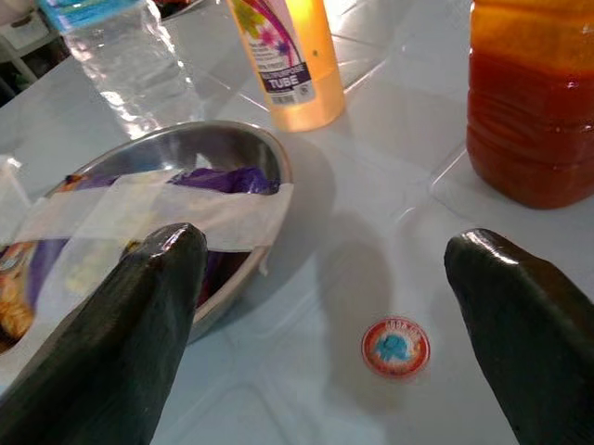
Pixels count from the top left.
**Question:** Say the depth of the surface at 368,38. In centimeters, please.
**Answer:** About 36.2 cm from the camera.

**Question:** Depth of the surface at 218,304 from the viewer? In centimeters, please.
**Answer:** I'd say 15.0 cm.

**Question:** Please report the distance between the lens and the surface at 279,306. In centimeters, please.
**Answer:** About 17.4 cm from the camera.

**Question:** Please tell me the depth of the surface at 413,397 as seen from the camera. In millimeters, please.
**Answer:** That's 131 mm.

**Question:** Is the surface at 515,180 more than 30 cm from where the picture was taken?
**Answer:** No

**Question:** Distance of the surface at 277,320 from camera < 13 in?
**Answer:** Yes

